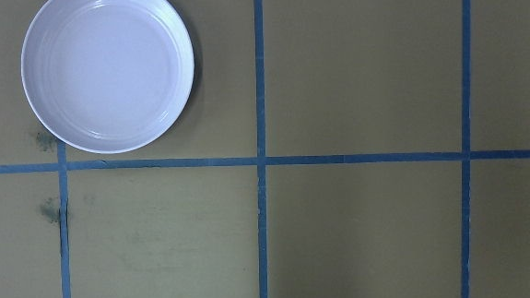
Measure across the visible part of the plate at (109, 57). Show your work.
Physical span ≈ 19.7 cm
Edges: (21, 65), (194, 65)
Span in pixels = 194 - 21 = 173 px
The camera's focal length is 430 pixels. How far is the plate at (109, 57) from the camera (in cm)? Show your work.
Depth = focal length * physical span / span in pixels = 430 * 19.7 / 173 = 49.0 cm
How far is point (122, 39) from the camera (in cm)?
50.2
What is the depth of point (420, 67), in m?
0.50
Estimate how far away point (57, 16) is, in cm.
48.9
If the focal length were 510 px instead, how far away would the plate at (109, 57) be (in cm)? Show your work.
Depth = focal length * physical span / span in pixels = 510 * 19.7 / 173 = 58.1 cm
